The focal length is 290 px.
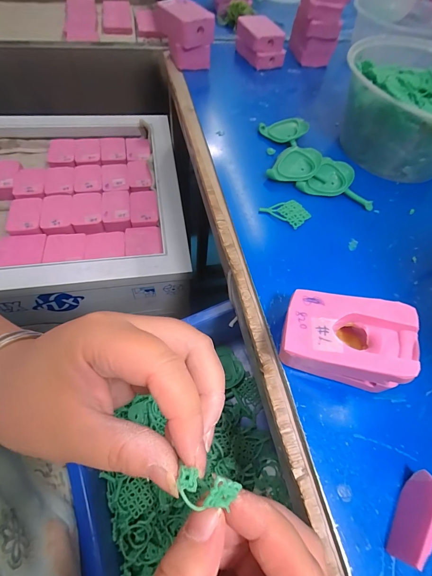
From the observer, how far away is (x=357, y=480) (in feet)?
0.530

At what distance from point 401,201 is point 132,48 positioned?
0.657 metres

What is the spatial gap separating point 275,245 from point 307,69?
1.132ft

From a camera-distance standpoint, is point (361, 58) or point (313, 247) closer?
point (313, 247)

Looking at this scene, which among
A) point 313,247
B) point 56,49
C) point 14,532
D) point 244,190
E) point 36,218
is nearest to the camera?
point 14,532

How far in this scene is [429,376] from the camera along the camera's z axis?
197 mm

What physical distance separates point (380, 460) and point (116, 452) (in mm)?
150

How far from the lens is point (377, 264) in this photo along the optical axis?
245 mm

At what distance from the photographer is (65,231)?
0.454 meters

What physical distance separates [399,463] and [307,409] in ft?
0.190

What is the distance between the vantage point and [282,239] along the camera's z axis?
9.76 inches

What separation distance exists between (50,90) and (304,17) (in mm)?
656

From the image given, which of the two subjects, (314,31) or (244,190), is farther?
(314,31)

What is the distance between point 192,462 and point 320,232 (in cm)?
21.4

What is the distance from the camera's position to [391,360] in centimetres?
15.4

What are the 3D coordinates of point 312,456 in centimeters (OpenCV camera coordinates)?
(5.6, 9.8, 16.7)

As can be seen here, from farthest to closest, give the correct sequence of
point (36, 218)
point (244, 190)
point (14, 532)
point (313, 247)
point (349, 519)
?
point (36, 218) → point (244, 190) → point (313, 247) → point (14, 532) → point (349, 519)

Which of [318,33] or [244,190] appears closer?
[244,190]

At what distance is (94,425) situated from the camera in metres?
0.114

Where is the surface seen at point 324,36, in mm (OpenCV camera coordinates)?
(146, -339, 388)

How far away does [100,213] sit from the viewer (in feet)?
1.550

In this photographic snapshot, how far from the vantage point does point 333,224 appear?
26.2 centimetres

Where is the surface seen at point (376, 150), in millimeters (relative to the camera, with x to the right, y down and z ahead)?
(160, -137, 288)
